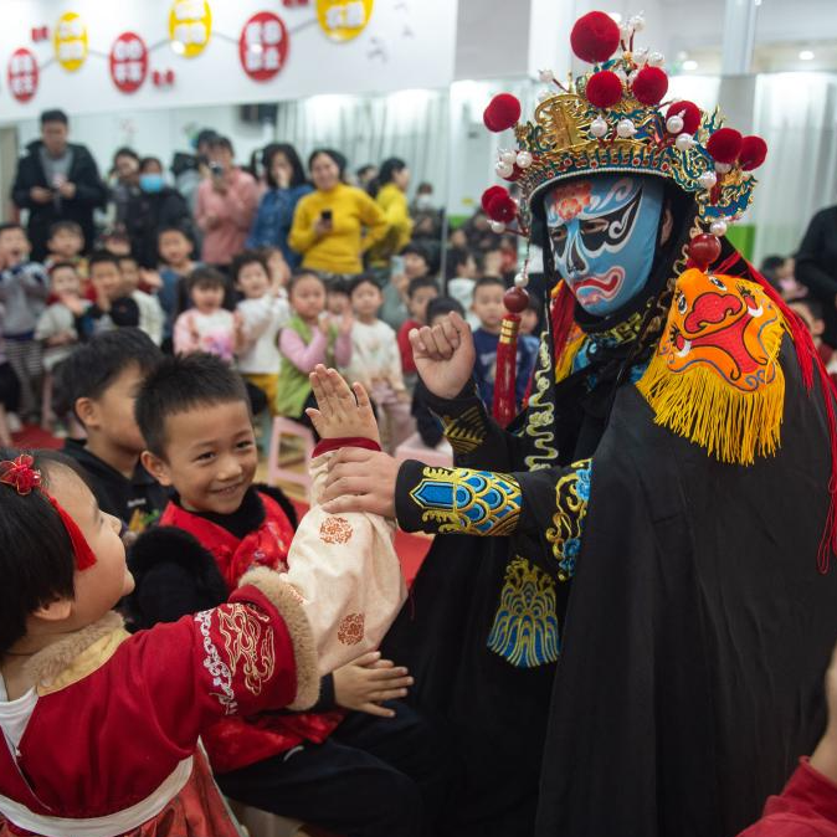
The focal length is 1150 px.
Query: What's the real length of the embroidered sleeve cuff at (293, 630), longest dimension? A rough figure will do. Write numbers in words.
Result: seventeen centimetres
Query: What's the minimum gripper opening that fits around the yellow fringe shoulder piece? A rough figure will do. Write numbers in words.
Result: twenty-five centimetres
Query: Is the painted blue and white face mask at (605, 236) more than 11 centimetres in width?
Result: yep
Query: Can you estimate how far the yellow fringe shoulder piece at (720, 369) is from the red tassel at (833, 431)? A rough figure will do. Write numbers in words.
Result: twenty-four centimetres
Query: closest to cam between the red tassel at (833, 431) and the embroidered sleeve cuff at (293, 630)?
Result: the embroidered sleeve cuff
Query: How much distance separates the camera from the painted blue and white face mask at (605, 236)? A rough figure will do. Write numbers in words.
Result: one hundred seventy centimetres
